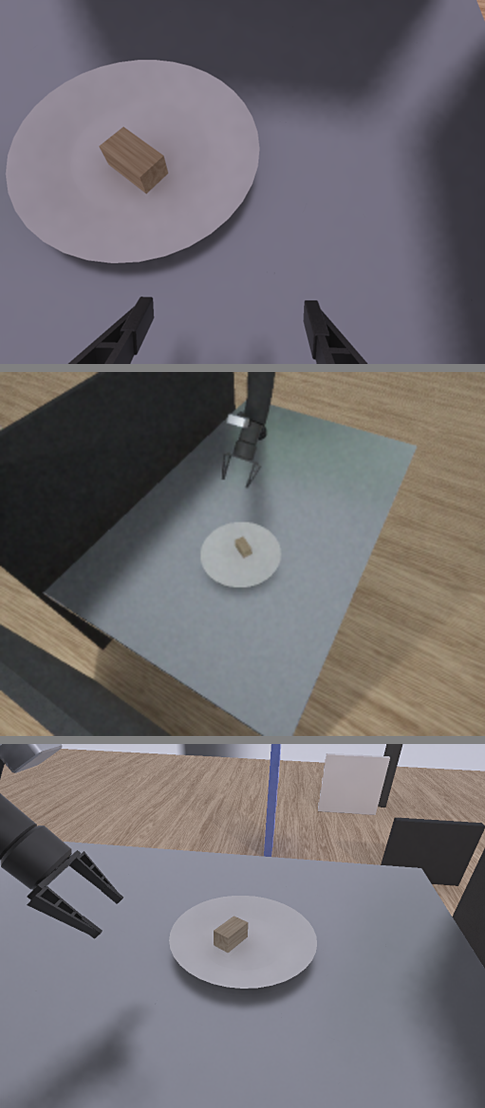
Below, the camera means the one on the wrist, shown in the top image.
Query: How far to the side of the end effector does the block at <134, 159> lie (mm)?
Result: left by 94
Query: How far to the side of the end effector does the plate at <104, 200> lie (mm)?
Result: left by 127
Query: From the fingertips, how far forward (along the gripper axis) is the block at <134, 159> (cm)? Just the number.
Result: 14.9
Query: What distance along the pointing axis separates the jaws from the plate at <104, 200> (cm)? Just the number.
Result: 15.2
